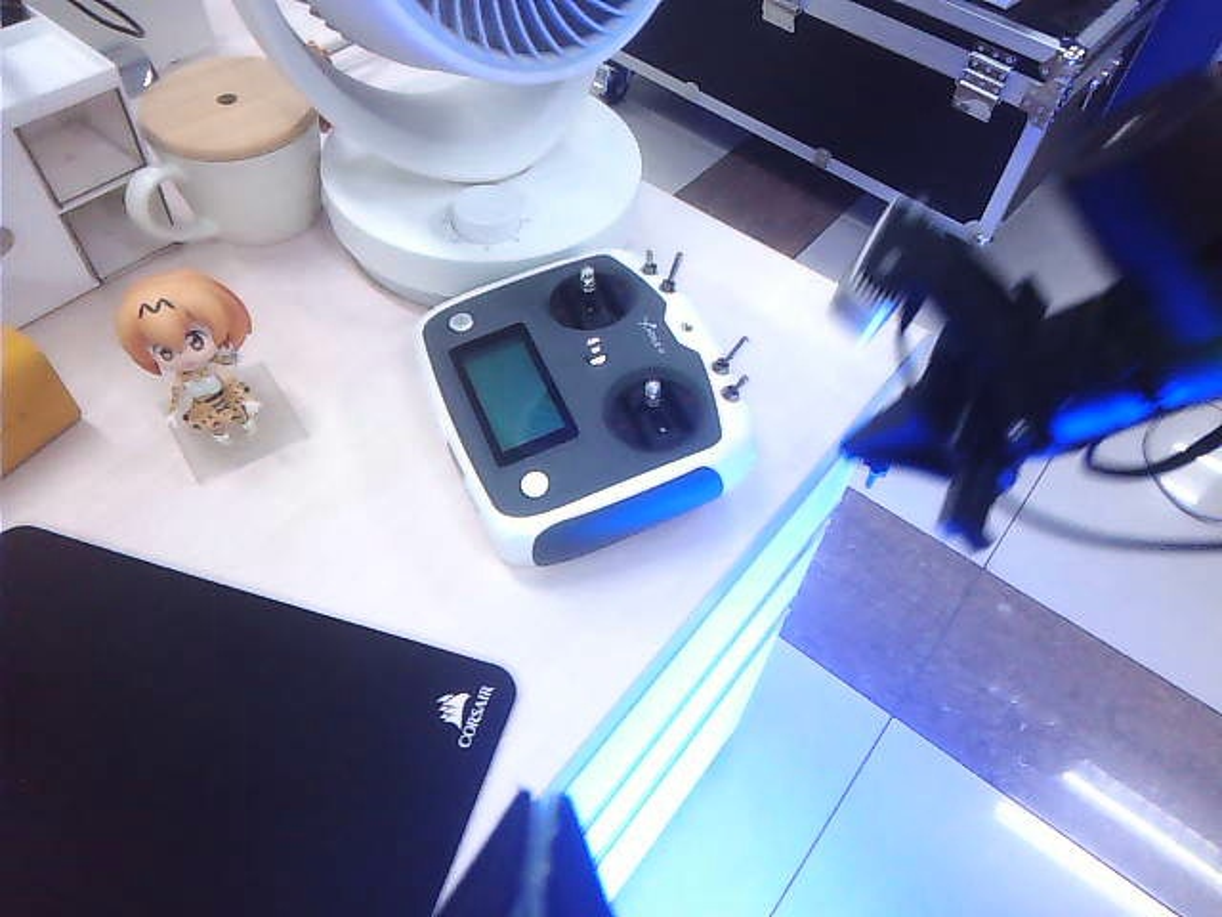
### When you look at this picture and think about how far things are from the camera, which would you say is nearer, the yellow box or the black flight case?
The yellow box is closer.

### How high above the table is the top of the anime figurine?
It reaches 9.9 centimeters.

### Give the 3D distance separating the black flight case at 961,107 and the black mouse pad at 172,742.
Around 161.0 centimeters, point to point.

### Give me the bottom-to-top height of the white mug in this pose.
It stands 6.4 centimeters high.

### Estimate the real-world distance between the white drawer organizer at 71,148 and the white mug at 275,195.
10.9 centimeters

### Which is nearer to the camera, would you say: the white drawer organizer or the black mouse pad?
The black mouse pad is the nearer one.

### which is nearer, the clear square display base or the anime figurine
The anime figurine, I think.

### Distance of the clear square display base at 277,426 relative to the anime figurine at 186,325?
Estimated: 8.8 centimeters.

